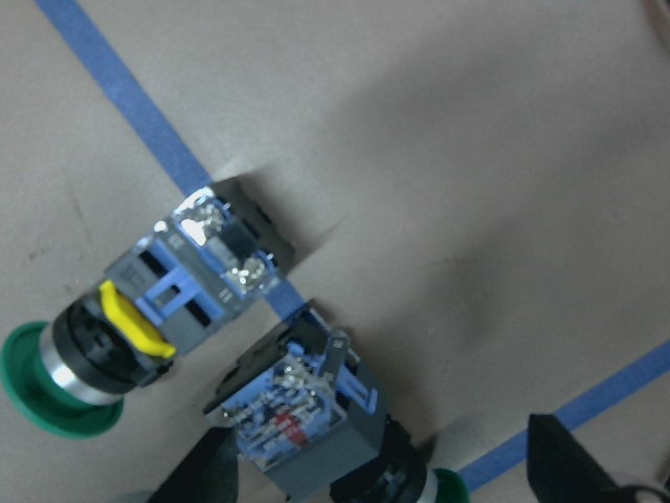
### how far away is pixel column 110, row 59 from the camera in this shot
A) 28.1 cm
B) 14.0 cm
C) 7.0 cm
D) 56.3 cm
B

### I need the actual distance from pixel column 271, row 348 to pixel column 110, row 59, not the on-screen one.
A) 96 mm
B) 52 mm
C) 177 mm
A

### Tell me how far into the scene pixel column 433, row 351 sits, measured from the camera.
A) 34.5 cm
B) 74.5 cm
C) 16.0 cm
C

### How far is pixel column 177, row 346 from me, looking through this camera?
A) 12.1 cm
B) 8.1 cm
A

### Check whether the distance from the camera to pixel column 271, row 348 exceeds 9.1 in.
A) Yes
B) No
B

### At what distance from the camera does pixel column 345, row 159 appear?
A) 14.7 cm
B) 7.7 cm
A

